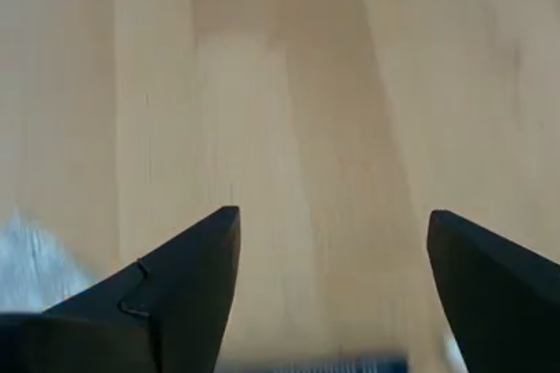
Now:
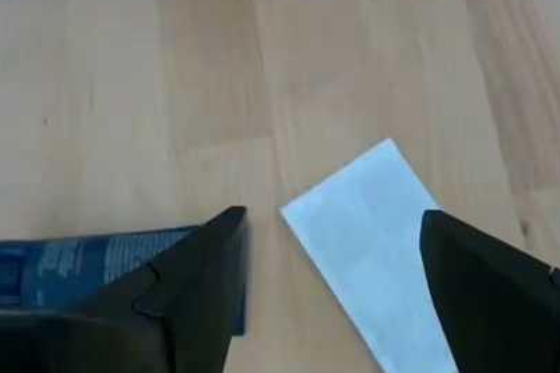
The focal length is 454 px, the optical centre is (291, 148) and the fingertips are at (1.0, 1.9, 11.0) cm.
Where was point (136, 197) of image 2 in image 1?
[282, 319]
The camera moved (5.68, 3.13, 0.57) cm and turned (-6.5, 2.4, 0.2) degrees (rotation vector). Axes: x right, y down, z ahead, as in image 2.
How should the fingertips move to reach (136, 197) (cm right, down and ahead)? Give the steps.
Same point in image 1: (282, 319)
Lens distortion: small
Corrected for the turn = (282, 319) rotated by (6.5, -2.4, -0.2) degrees = (264, 263)
Shift in x = 264 - 136 = 128 px
Pixels from centre = 264 - 291 = -27 px
Depth = (focal length · move right - pixels from centre · move ahead) / shift = (454 · 5.68 - (-27) · 0.57) / 128 = (2578.72 - (-15.39)) / 128 = 2594.11 / 128 = 20.3 cm
Right of the camera = (x - centre x) · depth / focal length = (136 - 291) · 20.3 / 454 = -6.9 cm
Down from the camera = (y - centre y) · depth / focal length = (197 - 148) · 20.3 / 454 = 2.2 cm
Offset = (right, down, depth) - fingertips = (-6.9, 2.2, 20.3) - (1.0, 1.9, 11.0) = (-7.9, 0.3, 9.3) cm
If I closed now, would that point be between the fingertips? no
